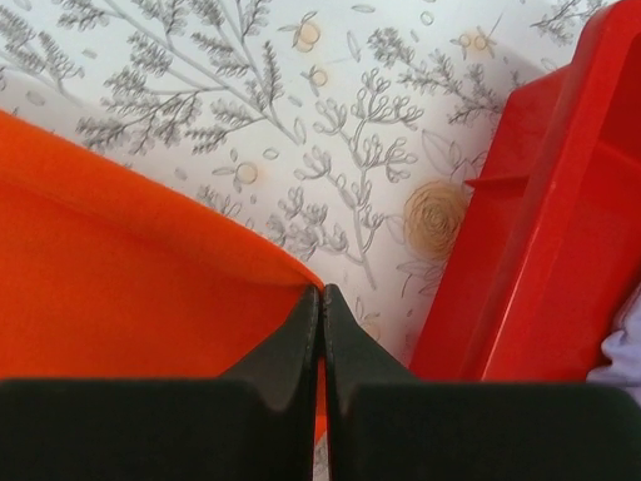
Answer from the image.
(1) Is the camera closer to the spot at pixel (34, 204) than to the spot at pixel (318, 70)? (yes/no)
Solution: yes
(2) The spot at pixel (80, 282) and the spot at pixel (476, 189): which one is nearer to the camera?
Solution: spot at pixel (80, 282)
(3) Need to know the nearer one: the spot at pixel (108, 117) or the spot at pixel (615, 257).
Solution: spot at pixel (108, 117)
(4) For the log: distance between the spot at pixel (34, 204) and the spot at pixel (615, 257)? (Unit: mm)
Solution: 285
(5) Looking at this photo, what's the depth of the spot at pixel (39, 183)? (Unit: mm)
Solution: 172
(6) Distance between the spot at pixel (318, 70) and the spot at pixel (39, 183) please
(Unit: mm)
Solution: 123
